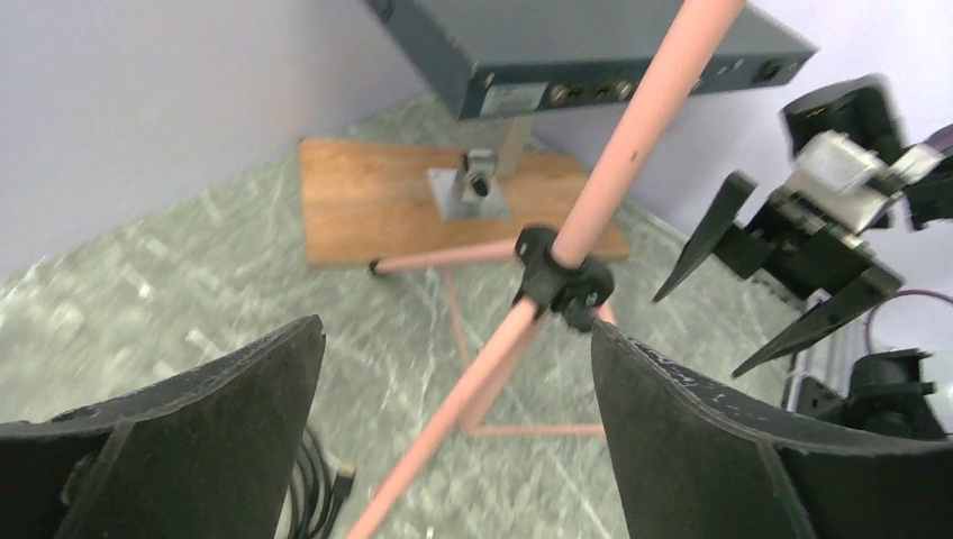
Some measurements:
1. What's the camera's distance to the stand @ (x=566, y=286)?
approximately 262 millimetres
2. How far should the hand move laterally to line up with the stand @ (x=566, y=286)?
right by 55 millimetres
